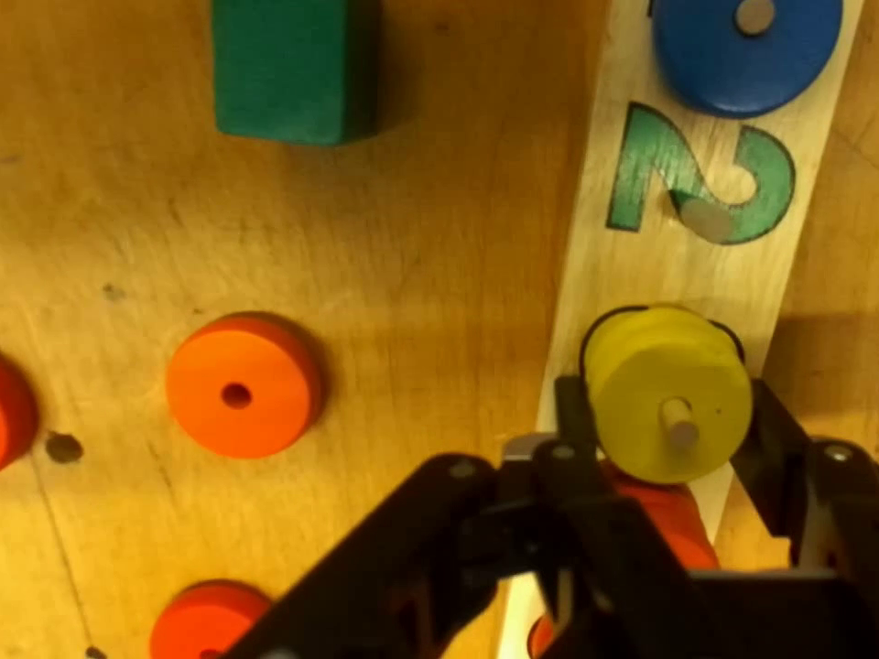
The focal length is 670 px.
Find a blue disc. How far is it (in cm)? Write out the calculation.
Pixel: (735, 74)
Edges: (657, 59), (828, 59)
Apparent size = 828 − 657 = 171 px
Real size ≈ 3.3 cm
Distance from the camera = focal length × real size ÷ apparent size = 670 × 3.3 ÷ 171 = 12.9 cm
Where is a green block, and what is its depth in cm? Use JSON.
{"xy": [296, 47], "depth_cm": 12.0}
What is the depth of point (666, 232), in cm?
15.5
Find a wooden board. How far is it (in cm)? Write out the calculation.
Pixel: (662, 147)
Edges: (577, 193), (800, 233)
Apparent size = √((800 − 577)² + (233 − 193)²) = 227 px
Real size ≈ 5.3 cm
Distance from the camera = focal length × real size ÷ apparent size = 670 × 5.3 ÷ 227 = 15.6 cm
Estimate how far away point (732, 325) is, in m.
0.16
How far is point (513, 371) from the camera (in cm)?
17.8
